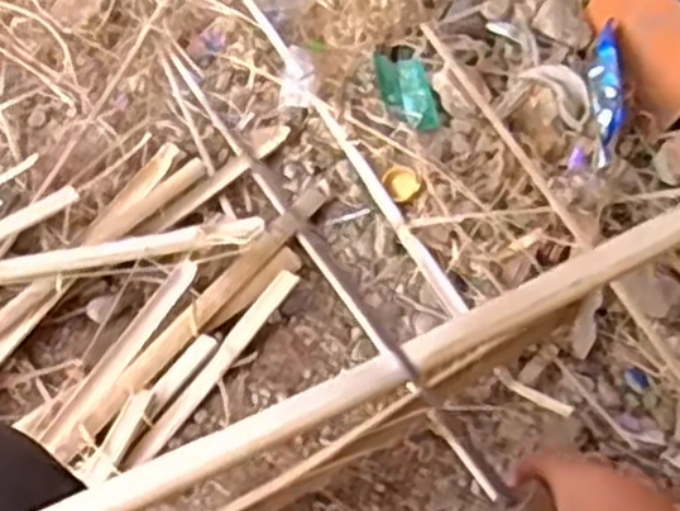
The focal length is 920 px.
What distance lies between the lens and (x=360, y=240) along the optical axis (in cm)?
99.3

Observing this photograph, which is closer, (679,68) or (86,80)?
(679,68)

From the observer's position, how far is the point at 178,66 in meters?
1.113

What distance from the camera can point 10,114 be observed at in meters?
1.094

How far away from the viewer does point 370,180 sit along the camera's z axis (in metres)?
1.014

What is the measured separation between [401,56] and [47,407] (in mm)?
563

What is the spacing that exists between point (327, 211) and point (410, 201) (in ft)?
0.298

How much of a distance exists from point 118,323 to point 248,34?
0.410 metres

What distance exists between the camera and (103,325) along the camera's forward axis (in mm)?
922

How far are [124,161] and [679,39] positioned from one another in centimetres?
63.1

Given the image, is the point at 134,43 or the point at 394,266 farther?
the point at 134,43

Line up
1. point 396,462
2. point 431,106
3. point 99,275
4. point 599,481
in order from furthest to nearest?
point 431,106, point 99,275, point 396,462, point 599,481

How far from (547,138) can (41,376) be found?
59.8cm

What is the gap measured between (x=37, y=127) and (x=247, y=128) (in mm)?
256

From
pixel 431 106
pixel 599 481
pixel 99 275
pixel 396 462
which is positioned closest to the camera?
pixel 599 481

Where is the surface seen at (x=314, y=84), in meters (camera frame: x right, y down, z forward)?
(-0.030, -0.197, 1.053)

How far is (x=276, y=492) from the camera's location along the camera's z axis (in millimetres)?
804

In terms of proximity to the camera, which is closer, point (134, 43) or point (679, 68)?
point (679, 68)

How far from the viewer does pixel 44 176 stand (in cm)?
104.4

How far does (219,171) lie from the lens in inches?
40.63

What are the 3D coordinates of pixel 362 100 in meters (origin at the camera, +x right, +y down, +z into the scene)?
(0.025, -0.177, 1.048)

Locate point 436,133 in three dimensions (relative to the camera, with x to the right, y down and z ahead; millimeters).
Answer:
(109, -138, 1041)

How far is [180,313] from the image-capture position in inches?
36.22
